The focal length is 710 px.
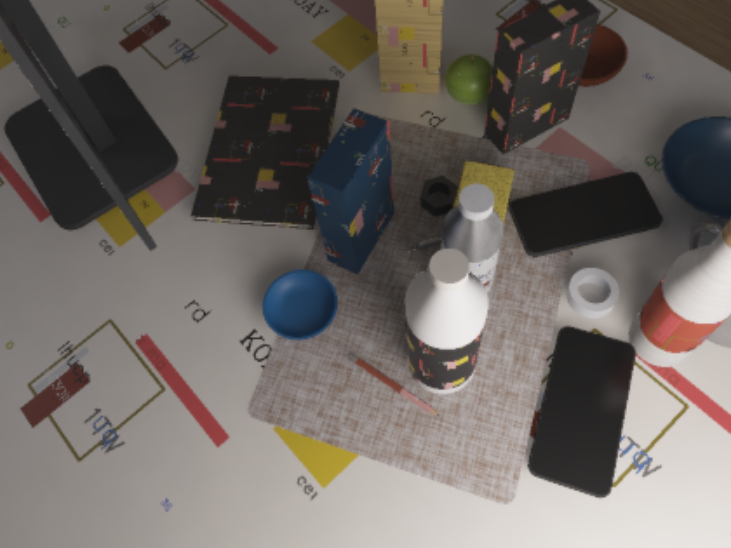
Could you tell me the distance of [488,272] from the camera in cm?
70.9

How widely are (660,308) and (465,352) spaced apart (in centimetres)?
18.0

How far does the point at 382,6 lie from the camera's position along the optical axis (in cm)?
77.4

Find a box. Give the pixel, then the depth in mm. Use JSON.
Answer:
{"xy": [354, 190], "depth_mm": 664}

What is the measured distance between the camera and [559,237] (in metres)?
0.791

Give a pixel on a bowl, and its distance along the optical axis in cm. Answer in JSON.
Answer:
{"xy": [300, 305], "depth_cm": 78.0}

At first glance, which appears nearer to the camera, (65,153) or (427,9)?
(427,9)

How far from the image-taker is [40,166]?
0.880m

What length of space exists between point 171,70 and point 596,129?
1.824ft

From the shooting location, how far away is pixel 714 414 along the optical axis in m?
0.710

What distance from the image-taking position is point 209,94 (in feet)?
3.035

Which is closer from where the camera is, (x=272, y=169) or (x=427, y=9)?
(x=427, y=9)

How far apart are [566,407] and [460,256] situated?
24.8 cm

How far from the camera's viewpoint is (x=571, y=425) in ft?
2.314

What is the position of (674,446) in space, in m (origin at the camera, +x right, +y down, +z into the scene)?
(0.289, 0.161, 0.700)

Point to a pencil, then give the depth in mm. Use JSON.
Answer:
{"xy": [392, 383], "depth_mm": 733}

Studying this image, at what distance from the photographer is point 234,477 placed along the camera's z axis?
2.331 ft

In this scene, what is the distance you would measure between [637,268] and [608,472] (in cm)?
22.1

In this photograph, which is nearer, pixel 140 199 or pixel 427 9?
pixel 427 9

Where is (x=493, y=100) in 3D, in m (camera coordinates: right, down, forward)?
(0.143, -0.195, 0.799)
